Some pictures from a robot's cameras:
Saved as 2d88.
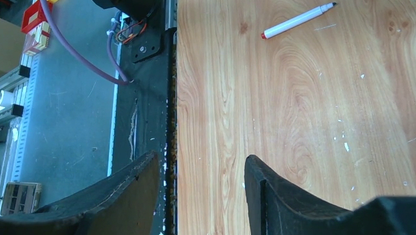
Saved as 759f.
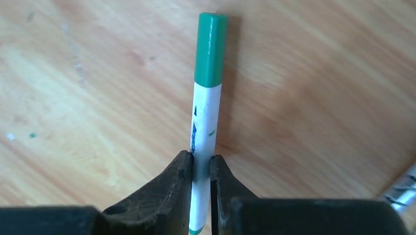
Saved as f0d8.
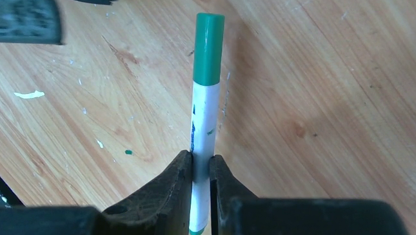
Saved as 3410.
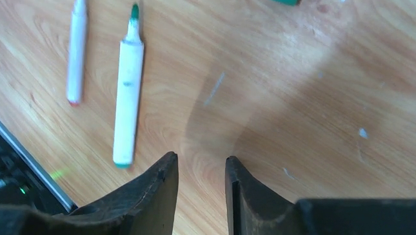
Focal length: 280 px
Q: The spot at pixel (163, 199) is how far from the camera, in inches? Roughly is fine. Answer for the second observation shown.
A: It's 3 inches away.
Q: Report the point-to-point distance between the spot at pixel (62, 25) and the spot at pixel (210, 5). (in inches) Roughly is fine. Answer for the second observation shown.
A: It's about 3 inches.
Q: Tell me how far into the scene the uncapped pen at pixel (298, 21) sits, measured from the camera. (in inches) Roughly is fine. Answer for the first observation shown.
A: Its depth is about 12 inches.
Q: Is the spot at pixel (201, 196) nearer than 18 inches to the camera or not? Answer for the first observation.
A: yes
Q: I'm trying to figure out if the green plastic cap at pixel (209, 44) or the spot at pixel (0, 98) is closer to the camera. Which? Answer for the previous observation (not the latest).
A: The green plastic cap at pixel (209, 44) is closer.
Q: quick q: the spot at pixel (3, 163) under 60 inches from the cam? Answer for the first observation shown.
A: yes
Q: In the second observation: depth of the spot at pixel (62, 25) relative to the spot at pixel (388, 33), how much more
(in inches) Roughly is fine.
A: Looks like 2 inches.
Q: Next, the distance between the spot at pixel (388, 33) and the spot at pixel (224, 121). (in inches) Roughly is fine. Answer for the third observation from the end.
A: Estimated: 3 inches.
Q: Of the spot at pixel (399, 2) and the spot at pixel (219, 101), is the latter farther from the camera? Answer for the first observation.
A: yes
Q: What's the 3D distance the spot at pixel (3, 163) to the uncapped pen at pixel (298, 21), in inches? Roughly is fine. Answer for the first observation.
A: They're about 31 inches apart.
